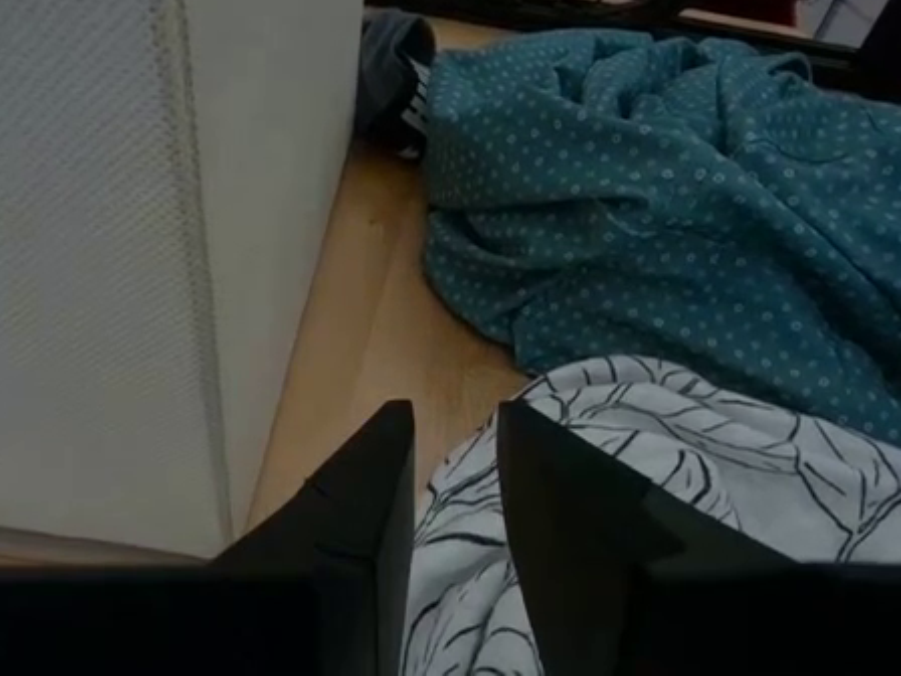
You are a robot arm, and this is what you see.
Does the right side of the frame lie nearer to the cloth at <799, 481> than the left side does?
yes
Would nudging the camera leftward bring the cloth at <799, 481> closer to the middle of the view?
no
